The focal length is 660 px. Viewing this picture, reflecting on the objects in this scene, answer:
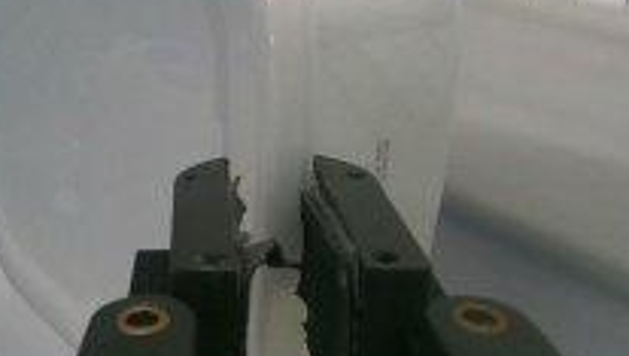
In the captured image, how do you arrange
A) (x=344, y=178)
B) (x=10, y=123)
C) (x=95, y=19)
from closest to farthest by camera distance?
(x=344, y=178)
(x=95, y=19)
(x=10, y=123)

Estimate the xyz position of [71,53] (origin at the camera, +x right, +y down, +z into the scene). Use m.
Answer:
(-0.061, -0.031, 0.159)

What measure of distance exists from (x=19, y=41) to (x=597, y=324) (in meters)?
0.224

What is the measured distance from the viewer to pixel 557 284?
0.276 metres

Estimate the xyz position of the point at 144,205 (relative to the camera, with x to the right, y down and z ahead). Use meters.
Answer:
(-0.041, 0.007, 0.156)

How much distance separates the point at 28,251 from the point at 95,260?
30 mm

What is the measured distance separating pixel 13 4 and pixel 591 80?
0.263 m

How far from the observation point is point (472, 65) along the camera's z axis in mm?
349

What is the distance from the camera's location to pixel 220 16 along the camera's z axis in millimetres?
112

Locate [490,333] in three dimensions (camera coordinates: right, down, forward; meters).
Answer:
(0.018, 0.016, 0.071)

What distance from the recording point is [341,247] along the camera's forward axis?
84 mm

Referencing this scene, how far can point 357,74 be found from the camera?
0.141 metres

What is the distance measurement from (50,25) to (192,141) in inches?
2.34

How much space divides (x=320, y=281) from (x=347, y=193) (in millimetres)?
14

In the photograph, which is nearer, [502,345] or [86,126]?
[502,345]

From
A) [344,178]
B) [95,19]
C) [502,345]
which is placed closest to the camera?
[502,345]

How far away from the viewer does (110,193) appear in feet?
0.532

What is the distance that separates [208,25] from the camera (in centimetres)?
11.6

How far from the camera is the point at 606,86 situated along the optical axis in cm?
32.5

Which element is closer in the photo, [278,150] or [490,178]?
[278,150]

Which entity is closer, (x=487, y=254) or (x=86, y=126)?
(x=86, y=126)

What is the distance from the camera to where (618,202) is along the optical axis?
0.918 feet

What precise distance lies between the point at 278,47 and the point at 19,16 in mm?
98
